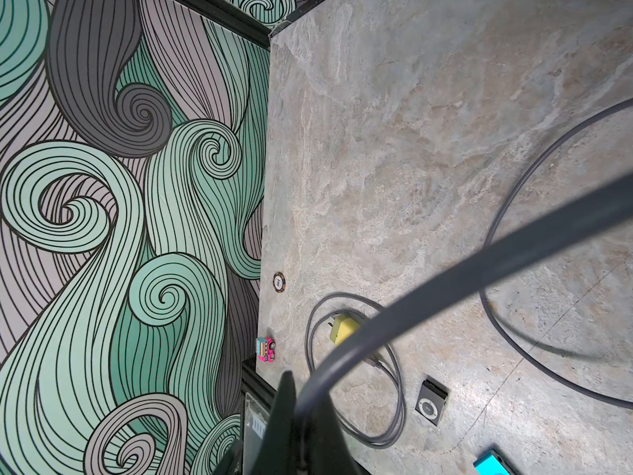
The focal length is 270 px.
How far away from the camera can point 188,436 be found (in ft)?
1.86

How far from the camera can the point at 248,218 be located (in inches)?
24.22

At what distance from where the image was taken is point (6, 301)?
13.58 inches

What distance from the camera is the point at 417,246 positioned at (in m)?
0.35

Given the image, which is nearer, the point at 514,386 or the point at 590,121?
the point at 590,121

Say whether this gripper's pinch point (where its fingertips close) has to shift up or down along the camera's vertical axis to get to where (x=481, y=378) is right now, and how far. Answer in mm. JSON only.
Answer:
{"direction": "down", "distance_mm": 95}

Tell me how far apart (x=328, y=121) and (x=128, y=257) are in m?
0.41

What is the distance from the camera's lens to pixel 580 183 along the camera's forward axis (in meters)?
0.26

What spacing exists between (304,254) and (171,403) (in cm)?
39.7

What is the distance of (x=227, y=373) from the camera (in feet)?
2.04

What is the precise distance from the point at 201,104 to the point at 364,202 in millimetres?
371

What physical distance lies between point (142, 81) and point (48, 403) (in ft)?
1.65

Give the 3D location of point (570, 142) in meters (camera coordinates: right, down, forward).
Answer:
(0.232, -0.082, 0.261)

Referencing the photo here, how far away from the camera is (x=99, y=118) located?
399 mm

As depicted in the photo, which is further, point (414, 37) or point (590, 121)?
point (414, 37)

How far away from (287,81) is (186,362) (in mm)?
579

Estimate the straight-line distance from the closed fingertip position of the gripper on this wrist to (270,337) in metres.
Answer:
0.50

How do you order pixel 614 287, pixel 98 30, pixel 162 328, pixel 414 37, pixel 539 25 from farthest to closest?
pixel 162 328 > pixel 98 30 > pixel 414 37 > pixel 539 25 > pixel 614 287

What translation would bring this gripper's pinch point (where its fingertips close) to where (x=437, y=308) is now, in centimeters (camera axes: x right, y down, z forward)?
(3.6, -3.3, -2.7)

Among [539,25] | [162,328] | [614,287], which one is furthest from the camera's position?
[162,328]

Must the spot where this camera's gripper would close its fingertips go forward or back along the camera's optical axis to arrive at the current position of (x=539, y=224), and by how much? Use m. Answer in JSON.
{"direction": "back", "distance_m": 0.034}

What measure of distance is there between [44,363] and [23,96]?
1.184 feet

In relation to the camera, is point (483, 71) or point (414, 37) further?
point (414, 37)

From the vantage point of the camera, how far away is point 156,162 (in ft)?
1.52

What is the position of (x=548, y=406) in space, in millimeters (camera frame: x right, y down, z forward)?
(220, 151, 272)

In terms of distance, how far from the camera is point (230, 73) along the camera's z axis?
21.37 inches

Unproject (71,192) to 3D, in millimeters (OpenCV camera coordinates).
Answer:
(-378, -65, 384)
